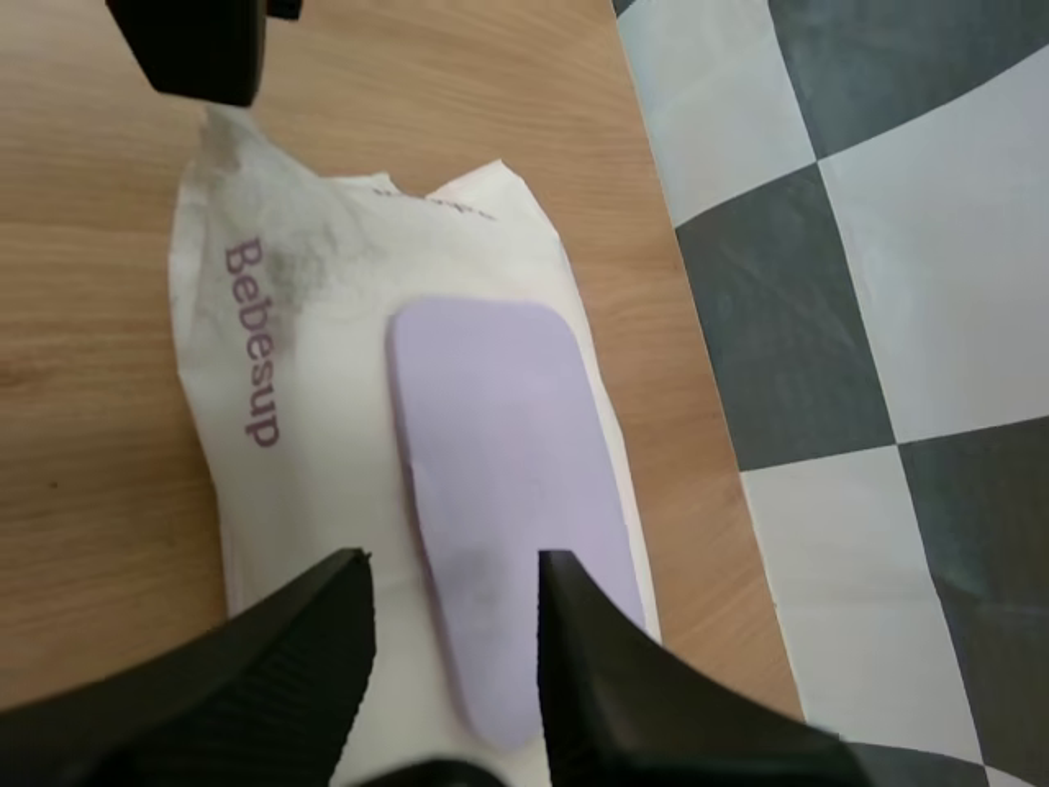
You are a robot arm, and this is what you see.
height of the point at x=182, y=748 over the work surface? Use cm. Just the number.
13.2
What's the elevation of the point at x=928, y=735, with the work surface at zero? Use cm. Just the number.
6.3
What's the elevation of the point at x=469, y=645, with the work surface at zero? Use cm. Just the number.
7.5
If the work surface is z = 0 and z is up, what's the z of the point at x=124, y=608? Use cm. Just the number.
0.0
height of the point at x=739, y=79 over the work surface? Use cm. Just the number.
6.2
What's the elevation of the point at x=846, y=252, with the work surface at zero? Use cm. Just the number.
8.6
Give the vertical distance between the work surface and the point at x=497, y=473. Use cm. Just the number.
7.6
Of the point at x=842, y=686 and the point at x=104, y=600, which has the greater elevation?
point at x=842, y=686
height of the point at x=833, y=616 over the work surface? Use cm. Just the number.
3.2
